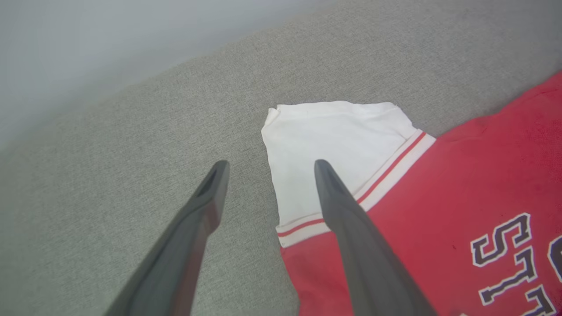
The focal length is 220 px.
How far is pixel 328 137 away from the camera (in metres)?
0.21

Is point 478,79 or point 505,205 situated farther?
point 478,79

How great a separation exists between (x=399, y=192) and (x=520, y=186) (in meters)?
0.12

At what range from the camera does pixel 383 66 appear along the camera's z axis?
0.814ft

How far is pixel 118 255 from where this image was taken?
7.52 inches

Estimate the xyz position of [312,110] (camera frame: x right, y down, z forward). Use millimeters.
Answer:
(32, -41, 223)

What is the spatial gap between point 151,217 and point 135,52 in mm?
332

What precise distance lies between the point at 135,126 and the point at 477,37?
1.408 ft

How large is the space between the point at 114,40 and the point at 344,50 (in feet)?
1.22

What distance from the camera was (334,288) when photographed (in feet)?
0.56

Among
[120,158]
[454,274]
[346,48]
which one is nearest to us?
[454,274]

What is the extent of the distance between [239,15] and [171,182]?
35.4 cm

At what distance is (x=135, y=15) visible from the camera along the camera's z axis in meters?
0.33

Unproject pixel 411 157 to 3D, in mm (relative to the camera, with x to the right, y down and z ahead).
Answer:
(123, 7, 204)

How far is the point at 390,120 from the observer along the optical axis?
213 mm

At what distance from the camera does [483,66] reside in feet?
0.80

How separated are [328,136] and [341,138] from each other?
0.01 m

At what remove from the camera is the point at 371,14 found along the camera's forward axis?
0.928ft

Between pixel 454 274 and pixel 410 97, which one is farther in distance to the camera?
pixel 410 97

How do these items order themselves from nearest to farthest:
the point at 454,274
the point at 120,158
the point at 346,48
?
the point at 454,274
the point at 120,158
the point at 346,48

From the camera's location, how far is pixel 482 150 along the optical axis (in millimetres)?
209

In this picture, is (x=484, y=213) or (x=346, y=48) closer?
(x=484, y=213)

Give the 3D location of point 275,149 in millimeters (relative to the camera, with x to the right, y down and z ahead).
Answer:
(-6, -1, 215)
